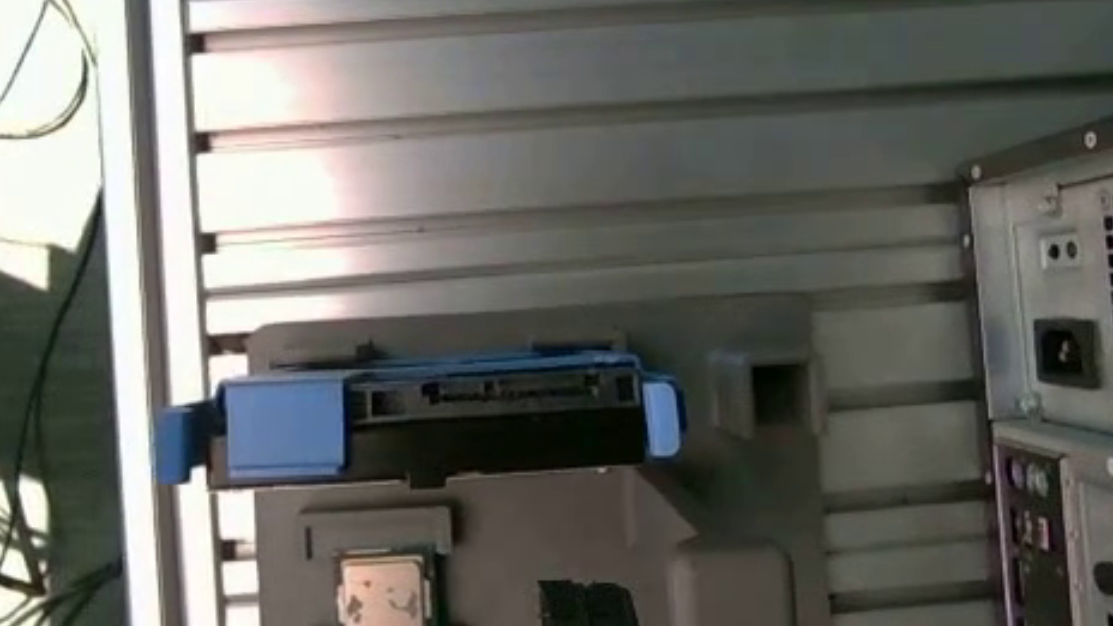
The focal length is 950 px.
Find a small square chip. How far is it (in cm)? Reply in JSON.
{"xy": [384, 596], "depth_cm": 34.7}
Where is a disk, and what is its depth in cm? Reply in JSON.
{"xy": [440, 420], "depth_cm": 21.6}
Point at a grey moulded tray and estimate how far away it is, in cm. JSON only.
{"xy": [716, 545], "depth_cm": 23.1}
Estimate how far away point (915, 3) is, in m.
0.38
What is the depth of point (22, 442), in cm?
118.3
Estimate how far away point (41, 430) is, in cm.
118.4
